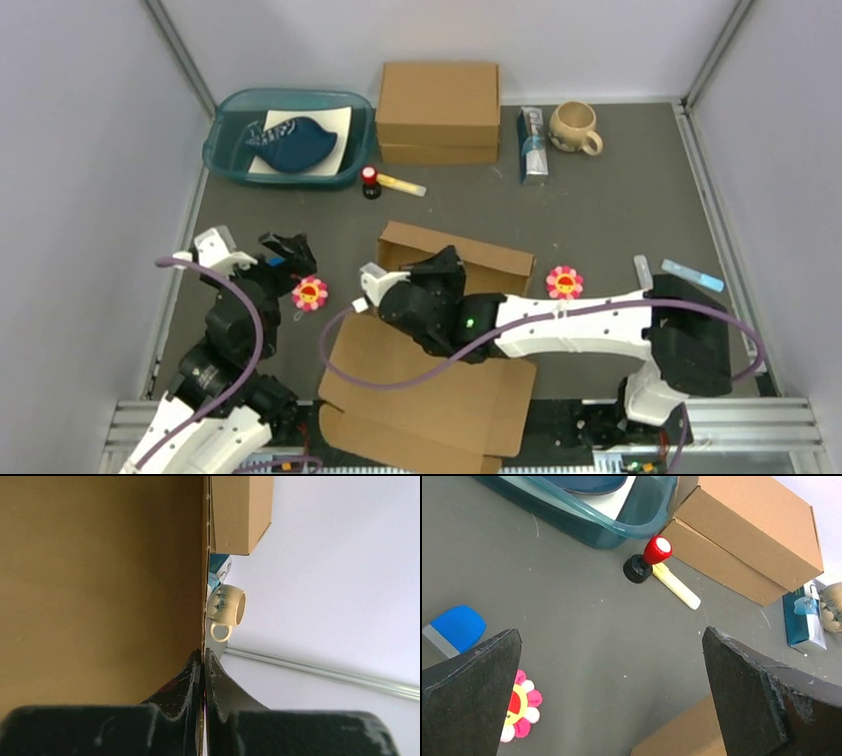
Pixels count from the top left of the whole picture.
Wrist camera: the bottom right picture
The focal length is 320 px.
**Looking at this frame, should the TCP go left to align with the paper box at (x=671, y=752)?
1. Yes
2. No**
2

